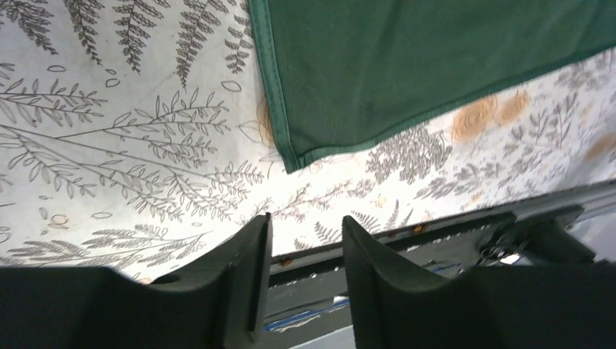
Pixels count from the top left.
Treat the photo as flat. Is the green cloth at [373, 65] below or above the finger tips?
Above.
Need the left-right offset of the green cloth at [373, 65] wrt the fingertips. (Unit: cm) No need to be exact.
4 centimetres to the right.
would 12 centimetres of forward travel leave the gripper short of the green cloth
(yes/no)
No.
